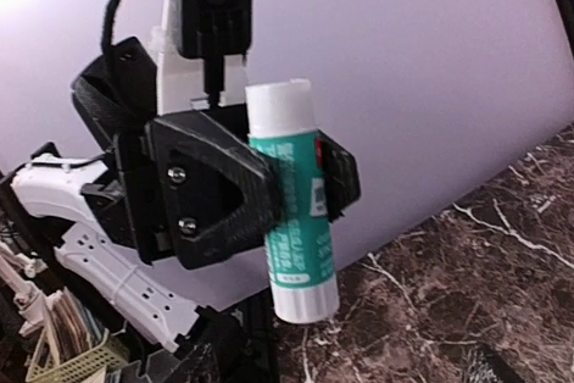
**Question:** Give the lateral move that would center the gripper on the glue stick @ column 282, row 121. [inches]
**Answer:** Approximately 0.7 inches to the left.

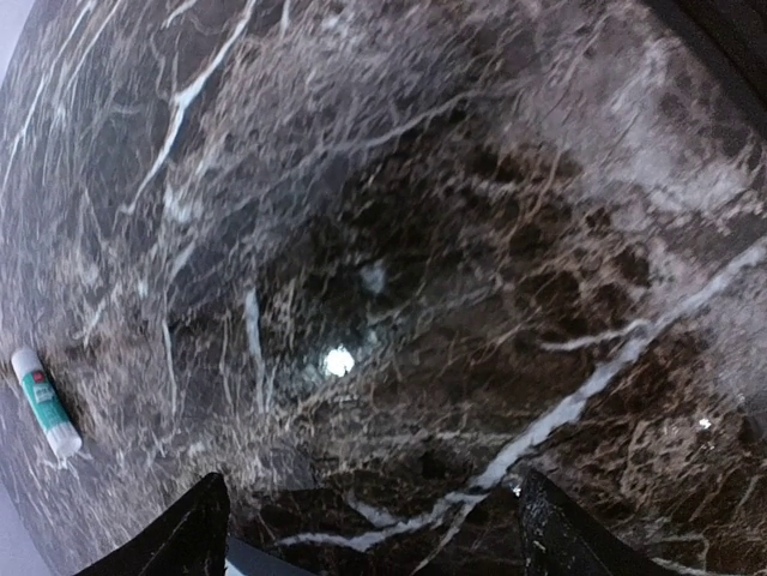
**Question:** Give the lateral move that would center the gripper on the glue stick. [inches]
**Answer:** Approximately 8.1 inches to the left.

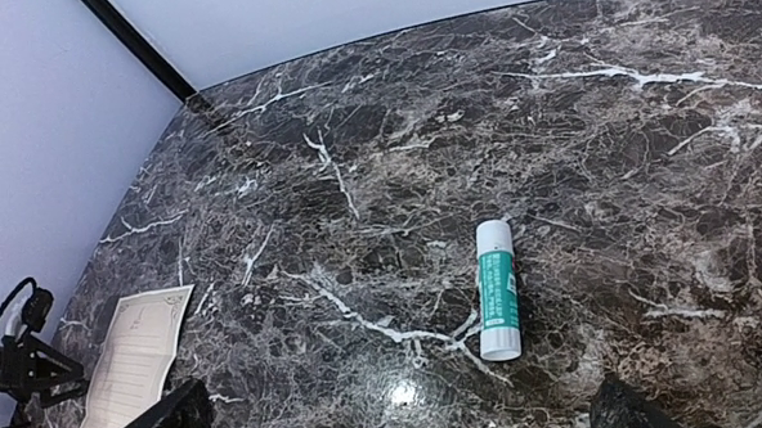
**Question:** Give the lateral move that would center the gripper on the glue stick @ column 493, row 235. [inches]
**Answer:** Approximately 2.3 inches to the right.

